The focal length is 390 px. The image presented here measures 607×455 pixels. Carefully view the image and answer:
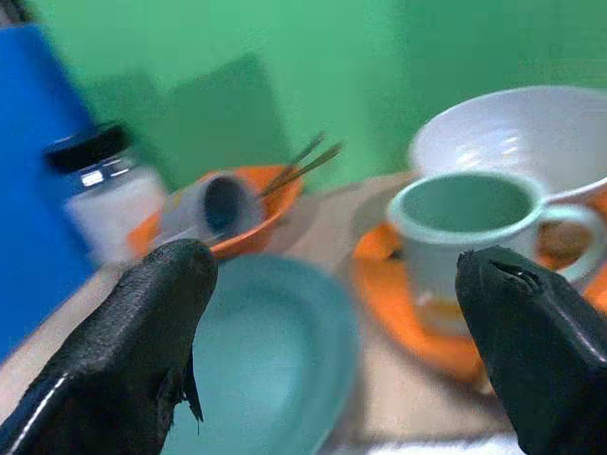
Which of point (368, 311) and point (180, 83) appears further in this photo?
point (180, 83)

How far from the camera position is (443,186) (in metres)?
0.26

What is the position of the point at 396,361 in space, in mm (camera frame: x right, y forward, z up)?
(58, 250, -85)

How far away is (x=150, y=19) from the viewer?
412mm

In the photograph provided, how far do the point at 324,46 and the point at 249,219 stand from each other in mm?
194

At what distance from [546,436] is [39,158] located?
0.52 m

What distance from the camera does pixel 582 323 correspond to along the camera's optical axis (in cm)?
6.4

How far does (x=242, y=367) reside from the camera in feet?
0.92

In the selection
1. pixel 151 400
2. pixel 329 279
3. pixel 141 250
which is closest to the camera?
pixel 151 400

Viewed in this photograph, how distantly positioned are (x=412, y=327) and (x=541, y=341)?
196mm

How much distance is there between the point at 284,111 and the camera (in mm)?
446

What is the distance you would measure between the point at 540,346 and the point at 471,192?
20.2cm

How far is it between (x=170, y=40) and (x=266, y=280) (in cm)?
28.3

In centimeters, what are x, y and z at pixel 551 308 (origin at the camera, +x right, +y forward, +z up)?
(4.3, 6.8, -1.4)

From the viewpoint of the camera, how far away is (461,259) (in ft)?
0.33

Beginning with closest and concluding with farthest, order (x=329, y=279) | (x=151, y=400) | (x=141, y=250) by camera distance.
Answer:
(x=151, y=400)
(x=329, y=279)
(x=141, y=250)

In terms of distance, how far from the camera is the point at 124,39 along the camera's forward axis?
1.391ft

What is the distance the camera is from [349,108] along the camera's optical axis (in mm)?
436

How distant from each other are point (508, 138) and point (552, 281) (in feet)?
1.10

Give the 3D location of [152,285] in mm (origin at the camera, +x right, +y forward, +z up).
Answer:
(-28, 73, -11)

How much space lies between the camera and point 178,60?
1.412ft

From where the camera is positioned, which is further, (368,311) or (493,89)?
(493,89)

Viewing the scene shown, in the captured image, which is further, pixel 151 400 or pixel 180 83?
pixel 180 83
